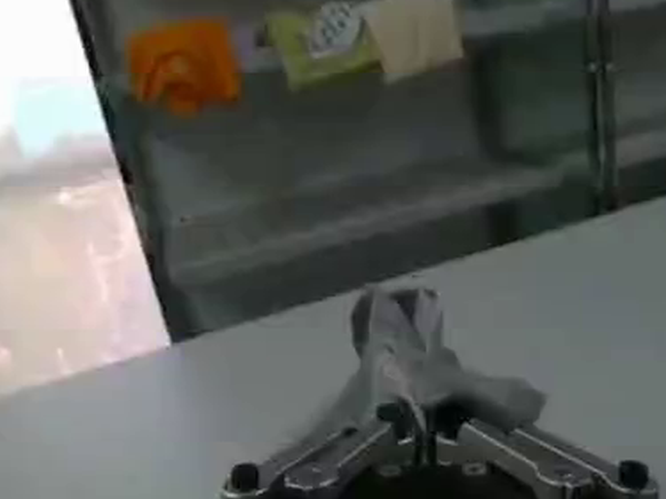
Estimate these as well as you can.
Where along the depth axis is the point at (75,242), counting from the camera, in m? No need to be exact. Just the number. 1.64
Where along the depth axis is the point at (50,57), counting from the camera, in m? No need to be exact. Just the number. 1.53
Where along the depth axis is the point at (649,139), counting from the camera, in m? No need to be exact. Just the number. 1.50
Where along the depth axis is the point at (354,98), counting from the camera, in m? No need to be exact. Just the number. 1.54
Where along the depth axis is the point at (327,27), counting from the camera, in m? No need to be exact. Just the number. 1.13
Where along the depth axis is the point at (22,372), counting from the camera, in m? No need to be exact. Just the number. 1.69
